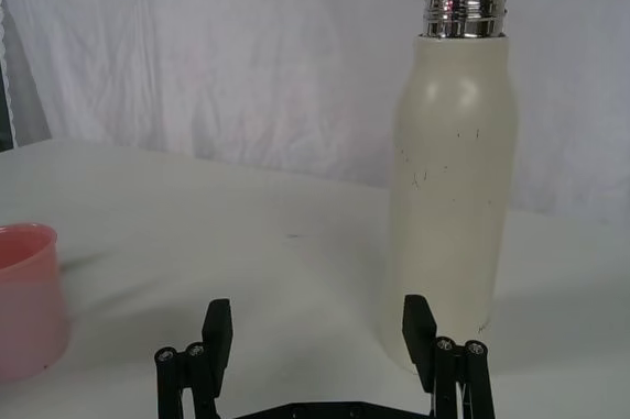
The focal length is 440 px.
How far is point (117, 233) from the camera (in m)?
0.472
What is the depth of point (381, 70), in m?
0.582
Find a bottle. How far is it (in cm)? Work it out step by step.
Pixel: (457, 113)
Opposite edges: (392, 176), (509, 183)
Span in the image = √((509 − 392)² + (183 − 176)²) = 117 px
Physical span ≈ 6.2 cm
Depth = focal length × physical span / span in the image = 440 × 6.2 / 117 = 23.3 cm
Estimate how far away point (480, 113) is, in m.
0.213
